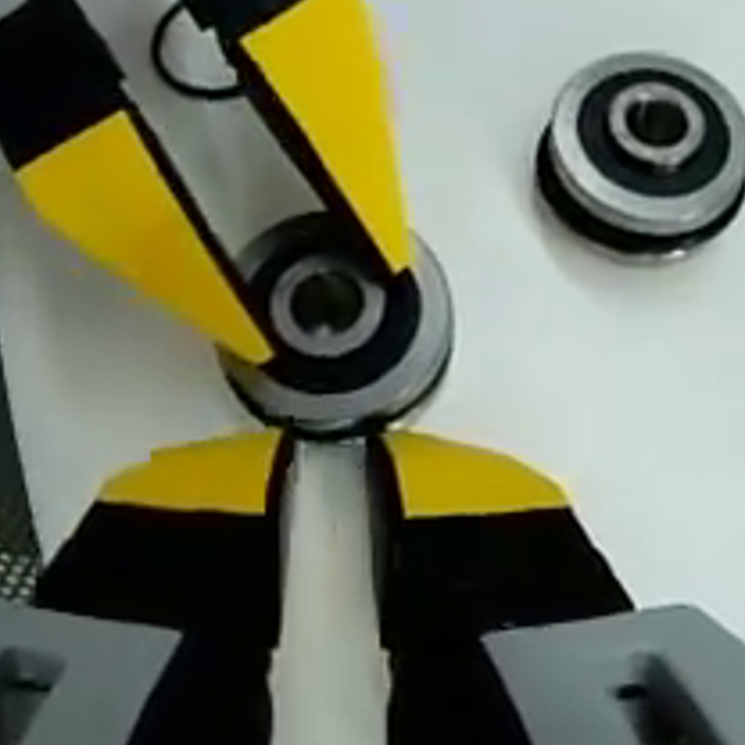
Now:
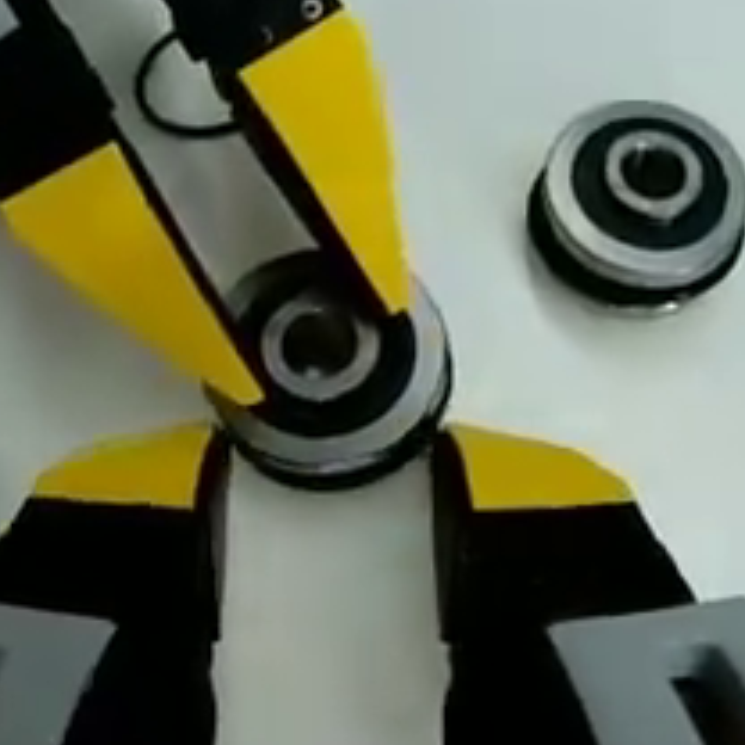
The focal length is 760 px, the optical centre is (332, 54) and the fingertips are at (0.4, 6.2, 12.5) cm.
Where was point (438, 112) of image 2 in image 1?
[444, 68]
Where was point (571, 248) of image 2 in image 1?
[578, 197]
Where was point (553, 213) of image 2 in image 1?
[560, 162]
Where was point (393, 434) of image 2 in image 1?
[398, 390]
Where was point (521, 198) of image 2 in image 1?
[529, 148]
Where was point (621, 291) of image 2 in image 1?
[629, 238]
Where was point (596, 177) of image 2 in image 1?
[601, 127]
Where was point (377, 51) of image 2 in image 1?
[376, 18]
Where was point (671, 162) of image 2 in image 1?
[673, 113]
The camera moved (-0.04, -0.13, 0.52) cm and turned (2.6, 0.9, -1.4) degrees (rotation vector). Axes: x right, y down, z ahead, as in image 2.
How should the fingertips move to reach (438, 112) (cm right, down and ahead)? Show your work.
Same point in image 1: (444, 68)
Lens distortion: small
Corrected for the turn = (444, 68) rotated by (-2.6, -0.9, 1.4) degrees = (431, 105)
Shift in x = 431 - 438 = -7 px, too small to triangulate
Depth ≈ 17.9 cm
Right of the camera = (x - centre x) · depth / focal length = (438 - 332) · 17.9 / 760 = 2.5 cm
Down from the camera = (y - centre y) · depth / focal length = (112 - 54) · 17.9 / 760 = 1.4 cm
Offset = (right, down, depth) - fingertips = (2.5, 1.4, 17.9) - (0.4, 6.2, 12.5) = (2.1, -4.8, 5.4) cm
Would the fingertips close on that exact spot? no
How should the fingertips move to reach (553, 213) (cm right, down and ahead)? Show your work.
Same point in image 1: (560, 162)
Lens distortion: too large to triangulate
Depth ≈ 13.8 cm
Right of the camera ≈ 4.2 cm
Down from the camera ≈ 3.0 cm
Offset = (right, down, depth) - fingertips = (4.2, 3.0, 13.8) - (0.4, 6.2, 12.5) = (3.8, -3.2, 1.3) cm
Would the fingertips close on that exact spot? no
